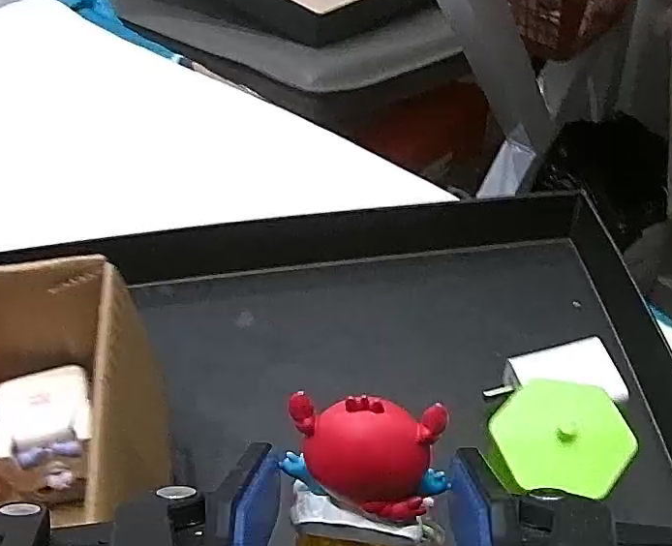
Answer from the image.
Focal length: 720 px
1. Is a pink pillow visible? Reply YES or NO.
NO
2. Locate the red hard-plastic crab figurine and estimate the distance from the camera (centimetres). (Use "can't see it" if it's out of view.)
367,448, 11.9cm
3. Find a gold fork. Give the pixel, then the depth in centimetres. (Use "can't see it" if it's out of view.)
can't see it
